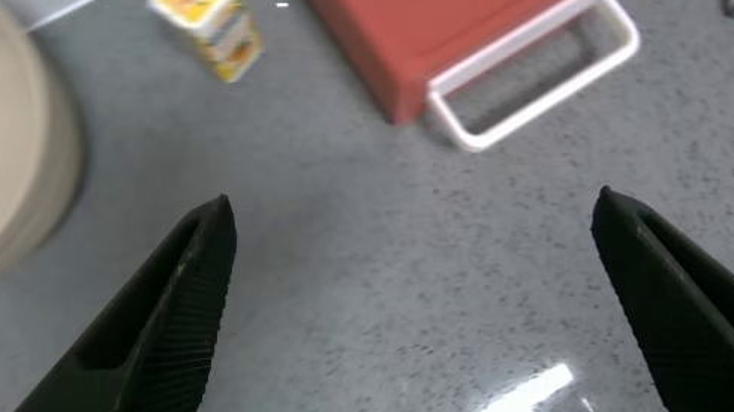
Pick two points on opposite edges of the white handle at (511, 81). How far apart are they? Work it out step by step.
Actual size ≈ 15.1 cm
Edges: (440, 125), (625, 13)
Apparent size = sqrt((625 - 440)^2 + (125 - 13)^2) = 216 px
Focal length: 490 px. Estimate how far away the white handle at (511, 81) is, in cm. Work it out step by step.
Depth = focal length * actual size / apparent size = 490 * 15.1 / 216 = 34.3 cm
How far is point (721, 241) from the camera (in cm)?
35.1
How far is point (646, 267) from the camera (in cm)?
9.5
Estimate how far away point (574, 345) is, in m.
0.339
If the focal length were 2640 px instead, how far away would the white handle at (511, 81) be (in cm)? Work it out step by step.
Depth = focal length * actual size / apparent size = 2640 * 15.1 / 216 = 184.6 cm
